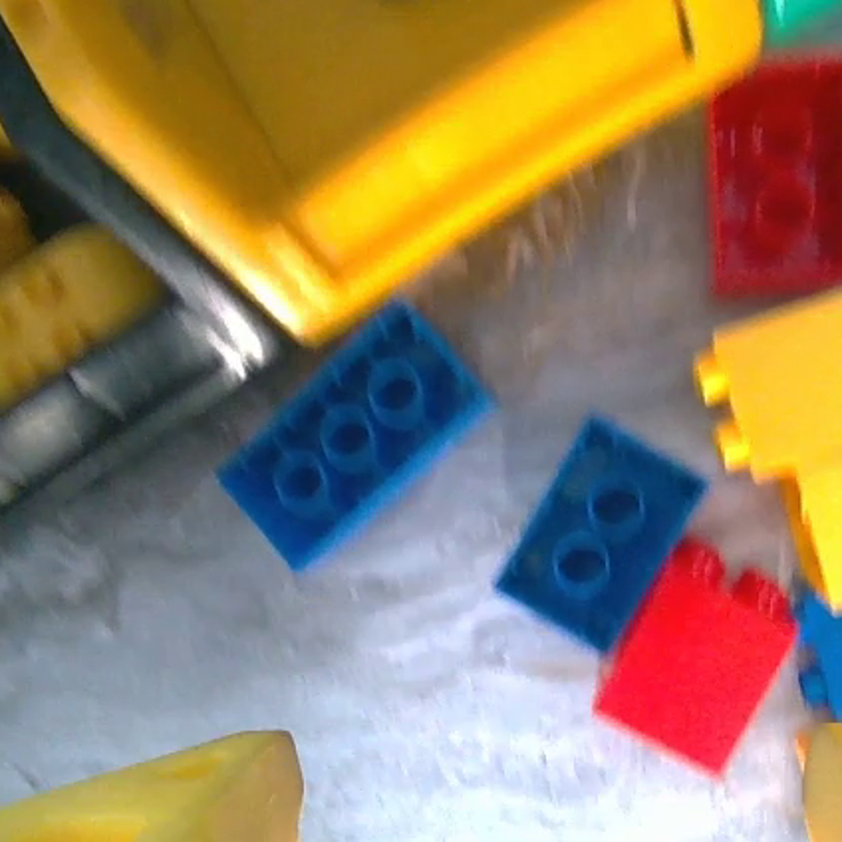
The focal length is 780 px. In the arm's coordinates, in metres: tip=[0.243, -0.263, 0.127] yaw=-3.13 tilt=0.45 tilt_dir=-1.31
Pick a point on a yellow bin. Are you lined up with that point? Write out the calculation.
Yellow bin: pixel (255, 94)
Going straight down, the gripper lands at: (593, 621)
Offset right in the image ≈ -0.087 m
Offset up in the image ≈ 0.134 m
Image right, in the arm's axes = (cos(yaw), sin(yaw)) = (cos(-3.13), sin(-3.13)) = (-1.000, -0.012)
Image up, in the arm's axes = (-sin(yaw), cos(yaw)) = (0.012, -1.000)
Move = offset right * image right + offset up * image up = -0.087 * (-1.000, -0.012) + 0.134 * (0.012, -1.000) = (0.089, -0.133) m
Target = tip + move = (0.243, -0.263) + (0.089, -0.133) = (0.332, -0.396) m
Distance to move = sqrt(0.089^2 + (-0.133)^2) = 0.160 m
Lined up (within 0.02 m)? 0.160 >= 0.02, so no
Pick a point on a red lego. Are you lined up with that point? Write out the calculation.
Red lego: pixel (705, 646)
Going straight down, the gripper lands at: (593, 621)
Offset right in the image ≈ 0.025 m
Offset up in the image ≈ -0.003 m
Image right, in the arm's axes = (cos(yaw), sin(yaw)) = (cos(-3.13), sin(-3.13)) = (-1.000, -0.012)
Image up, in the arm's axes = (-sin(yaw), cos(yaw)) = (0.012, -1.000)
Move = offset right * image right + offset up * image up = 0.025 * (-1.000, -0.012) + (-0.003) * (0.012, -1.000) = (-0.025, 0.003) m
Target = tip + move = (0.243, -0.263) + (-0.025, 0.003) = (0.218, -0.260) m
Distance to move = sqrt((-0.025)^2 + 0.003^2) = 0.025 m
Lined up (within 0.02 m)? 0.025 >= 0.02, so no
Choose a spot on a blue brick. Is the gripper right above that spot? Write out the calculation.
Blue brick: pixel (392, 398)
Going straight down, the gripper lands at: (593, 621)
Offset right in the image ≈ -0.048 m
Offset up in the image ≈ 0.054 m
Image right, in the arm's axes = (cos(yaw), sin(yaw)) = (cos(-3.13), sin(-3.13)) = (-1.000, -0.012)
Image up, in the arm's axes = (-sin(yaw), cos(yaw)) = (0.012, -1.000)
Move = offset right * image right + offset up * image up = -0.048 * (-1.000, -0.012) + 0.054 * (0.012, -1.000) = (0.049, -0.053) m
Target = tip + move = (0.243, -0.263) + (0.049, -0.053) = (0.292, -0.316) m
Distance to move = sqrt(0.049^2 + (-0.053)^2) = 0.072 m
Lined up (within 0.02 m)? 0.072 >= 0.02, so no
